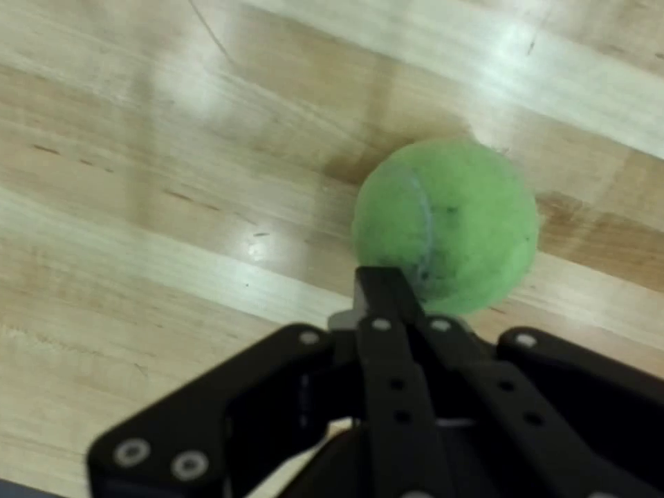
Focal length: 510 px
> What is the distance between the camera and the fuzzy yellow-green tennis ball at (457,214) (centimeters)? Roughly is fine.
16 centimeters
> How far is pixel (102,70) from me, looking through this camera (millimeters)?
197 millimeters
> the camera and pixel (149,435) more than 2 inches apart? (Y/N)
Y
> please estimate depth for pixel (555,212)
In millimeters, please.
224 millimeters
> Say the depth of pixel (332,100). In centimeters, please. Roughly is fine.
20 centimeters
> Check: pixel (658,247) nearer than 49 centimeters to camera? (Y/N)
Y
